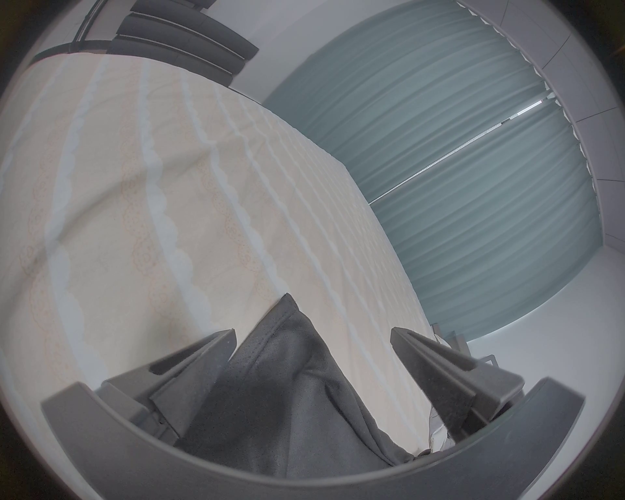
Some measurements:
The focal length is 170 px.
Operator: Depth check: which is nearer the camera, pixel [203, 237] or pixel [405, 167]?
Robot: pixel [203, 237]
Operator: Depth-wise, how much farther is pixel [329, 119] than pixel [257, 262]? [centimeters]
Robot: 112.5
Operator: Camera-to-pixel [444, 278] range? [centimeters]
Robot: 119.5
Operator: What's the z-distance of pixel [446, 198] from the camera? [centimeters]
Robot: 105.3
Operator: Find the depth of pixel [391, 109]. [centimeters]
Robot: 104.0
